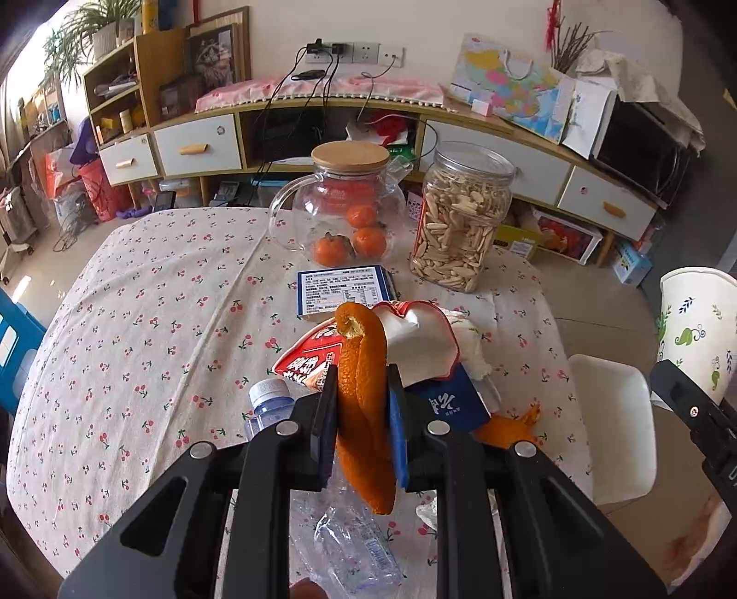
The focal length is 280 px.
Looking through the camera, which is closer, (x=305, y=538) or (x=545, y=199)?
(x=305, y=538)

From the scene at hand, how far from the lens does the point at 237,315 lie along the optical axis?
11.05 inches

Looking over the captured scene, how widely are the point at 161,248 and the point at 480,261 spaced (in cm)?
43.8

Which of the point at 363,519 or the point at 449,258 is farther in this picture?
the point at 449,258

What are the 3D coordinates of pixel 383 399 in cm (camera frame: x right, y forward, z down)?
(0.8, 10.1, 3.5)

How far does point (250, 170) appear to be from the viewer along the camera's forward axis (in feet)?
2.628

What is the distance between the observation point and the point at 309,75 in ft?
2.067

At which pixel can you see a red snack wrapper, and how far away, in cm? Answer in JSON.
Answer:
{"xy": [304, 360], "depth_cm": 20.0}

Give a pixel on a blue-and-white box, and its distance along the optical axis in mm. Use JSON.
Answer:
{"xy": [343, 290], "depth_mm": 288}

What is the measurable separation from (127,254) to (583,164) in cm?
115.3

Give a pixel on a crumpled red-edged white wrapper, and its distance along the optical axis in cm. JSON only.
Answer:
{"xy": [419, 341], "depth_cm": 18.0}

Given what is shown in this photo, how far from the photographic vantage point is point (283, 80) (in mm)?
608

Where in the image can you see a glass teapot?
(343, 203)

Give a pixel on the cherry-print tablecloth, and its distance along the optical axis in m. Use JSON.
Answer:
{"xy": [138, 323], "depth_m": 0.262}

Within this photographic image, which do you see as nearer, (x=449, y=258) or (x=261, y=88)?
(x=449, y=258)

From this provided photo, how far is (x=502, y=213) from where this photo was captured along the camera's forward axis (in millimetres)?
249

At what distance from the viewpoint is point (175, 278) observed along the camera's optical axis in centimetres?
30.8

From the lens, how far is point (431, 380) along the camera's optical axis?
0.199m

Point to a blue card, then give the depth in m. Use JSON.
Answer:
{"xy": [461, 401], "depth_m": 0.193}

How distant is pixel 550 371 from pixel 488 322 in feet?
0.305

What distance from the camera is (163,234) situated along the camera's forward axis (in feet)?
1.199

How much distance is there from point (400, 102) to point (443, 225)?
598 millimetres

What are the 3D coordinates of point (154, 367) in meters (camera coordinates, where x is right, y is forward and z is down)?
(-0.215, 0.230, 0.065)
